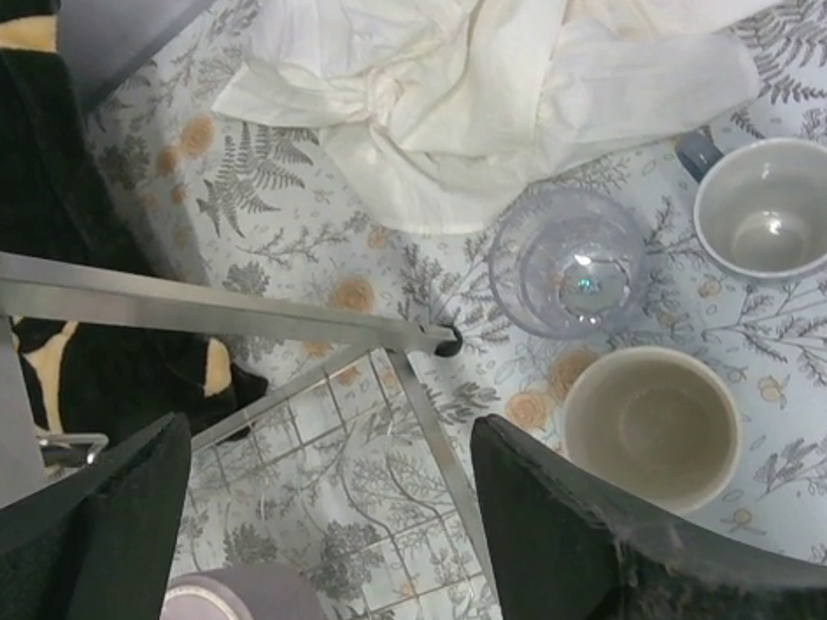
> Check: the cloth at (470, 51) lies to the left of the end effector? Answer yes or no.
No.
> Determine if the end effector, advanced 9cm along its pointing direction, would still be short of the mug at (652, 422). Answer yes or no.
Yes.
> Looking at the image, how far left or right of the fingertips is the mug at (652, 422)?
19.1cm to the right.
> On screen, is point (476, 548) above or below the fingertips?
Below.
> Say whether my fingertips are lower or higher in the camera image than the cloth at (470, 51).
Lower.
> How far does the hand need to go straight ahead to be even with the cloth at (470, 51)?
34.6cm.
